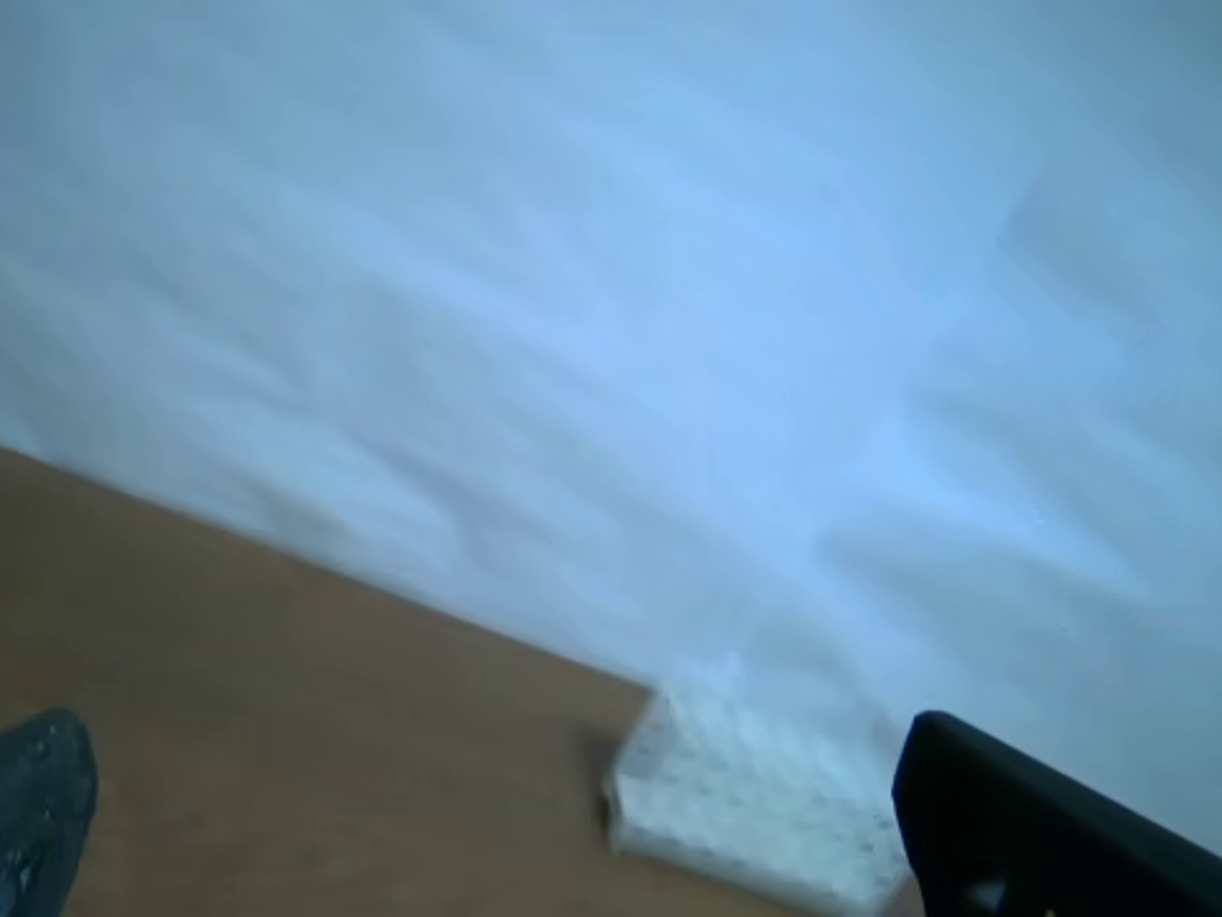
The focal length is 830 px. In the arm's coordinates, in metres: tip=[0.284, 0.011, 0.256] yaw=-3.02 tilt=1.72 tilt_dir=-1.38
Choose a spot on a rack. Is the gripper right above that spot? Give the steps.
Rack: at (757, 796)
Spot straight below the gripper: below the image
Error right in the image ≈ 0.226 m
Error up in the image ≈ 0.328 m
Image right, in the arm's axes = (cos(yaw), sin(yaw)) = (cos(-3.02), sin(-3.02)) = (-0.993, -0.121)
Image up, in the arm's axes = (-sin(yaw), cos(yaw)) = (0.121, -0.993)
Move = error right × image right + error up × image up = 0.226 × (-0.993, -0.121) + 0.328 × (0.121, -0.993) = (-0.185, -0.353) m
Goal = tip + move = (0.284, 0.011) + (-0.185, -0.353) = (0.099, -0.342) m
Length of the move = √((-0.185)² + (-0.353)²) = 0.399 m
Lined up (within 0.02 m)? 0.399 ≥ 0.02, so no
